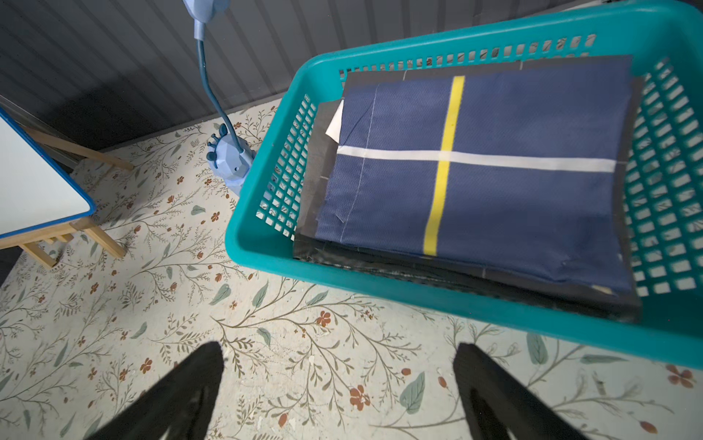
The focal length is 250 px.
> Estimate the distance between the camera and point (425, 188). (Unit: centimeters) Answer in JSON.
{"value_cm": 21.5}
> Check whether the distance from the camera to point (319, 336) exceeds 20 cm. Answer in JSON.
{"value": true}
> What's the distance to point (385, 273) from the camera position, in centimeters? Answer in JSON.
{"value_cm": 21.9}
> Which has the larger distance to the camera, point (294, 224) or point (388, 271)? Answer in JSON.
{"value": "point (294, 224)"}
> Say the depth of point (502, 246). (Unit: centimeters) Answer in JSON.
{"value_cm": 17.5}
> For this image, determine the depth of point (270, 52). (Unit: centimeters) Answer in JSON.
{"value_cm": 44.4}
> how far between point (270, 52) and point (388, 271)
(Unit: centimeters) Answer in JSON.
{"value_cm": 43.0}
